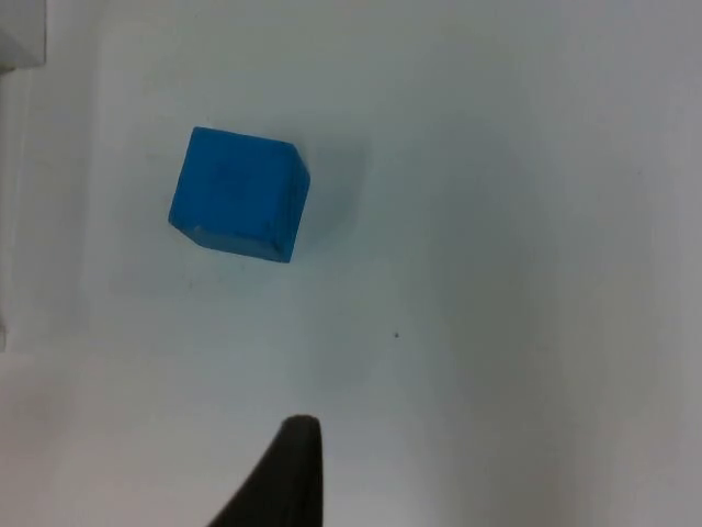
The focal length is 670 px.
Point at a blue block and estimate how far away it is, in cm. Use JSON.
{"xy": [242, 189], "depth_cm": 31.2}
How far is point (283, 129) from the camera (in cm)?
37.0
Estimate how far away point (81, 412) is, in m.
0.352
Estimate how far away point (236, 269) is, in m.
0.358
